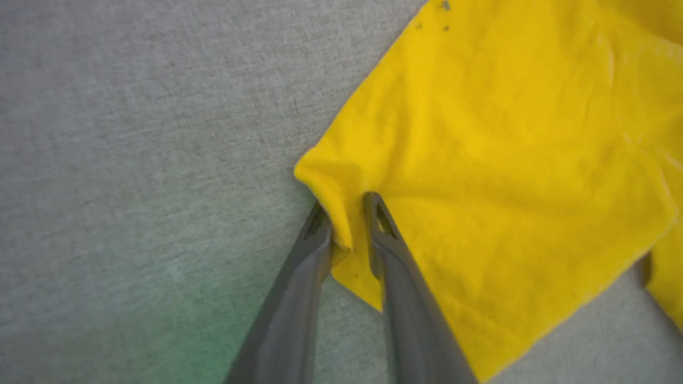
- What depth would a depth sensor at the camera report for the surface at (89, 216) (m)? Digits only.
= 0.07
- How far away from the viewer does the surface at (157, 335) sit (m)? Digits only.
= 0.08
- need distance the surface at (265, 63) to the surface at (54, 200)
Report lengths in m. Digits only.
= 0.08
- Compute the depth of the surface at (265, 63) in camera coordinates. Report lengths in m. Digits only.
= 0.08
- Give me the range from the camera to the surface at (443, 143). Report lengths in m. Digits only.
= 0.10
- Is distance camera to the surface at (54, 200) smaller than 0.04 meters? (Y/N)
= N
